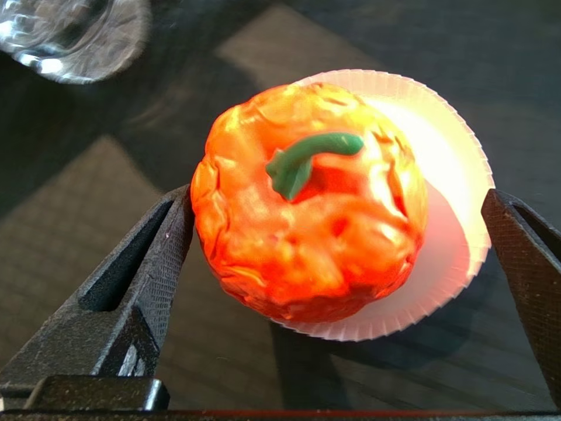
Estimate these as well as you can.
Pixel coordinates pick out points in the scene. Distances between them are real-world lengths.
dist the point at x=28, y=200 to the point at x=240, y=170 = 16 centimetres
dist the point at x=219, y=251 to the point at x=530, y=261 = 8 centimetres
dist the point at x=494, y=71 to the point at x=332, y=296 = 12 centimetres
the point at x=219, y=251 range from camera = 10 centimetres
which farther the point at x=530, y=261 vs the point at x=494, y=71 = the point at x=494, y=71
depth at the point at x=332, y=296 = 9 centimetres
far object the point at x=28, y=200 vs the point at x=482, y=78 = the point at x=28, y=200
